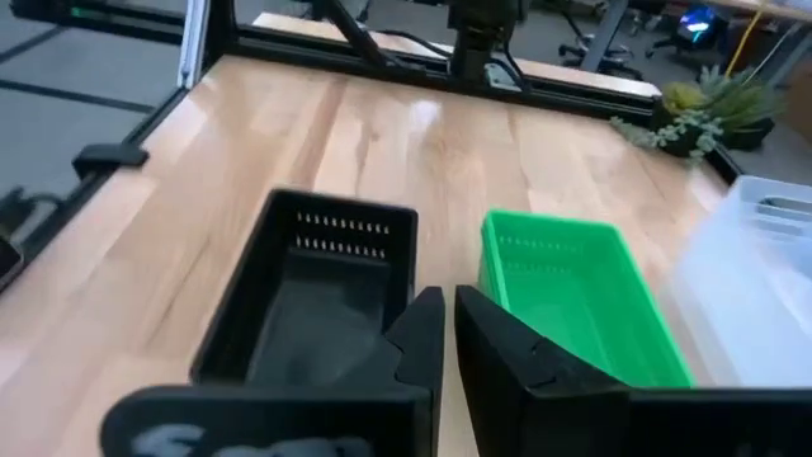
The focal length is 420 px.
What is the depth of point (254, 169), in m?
0.417
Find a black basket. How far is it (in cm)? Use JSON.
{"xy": [320, 291], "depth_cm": 32.5}
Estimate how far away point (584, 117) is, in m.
0.612
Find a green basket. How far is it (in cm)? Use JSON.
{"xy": [560, 274], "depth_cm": 35.3}
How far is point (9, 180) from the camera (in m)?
1.411
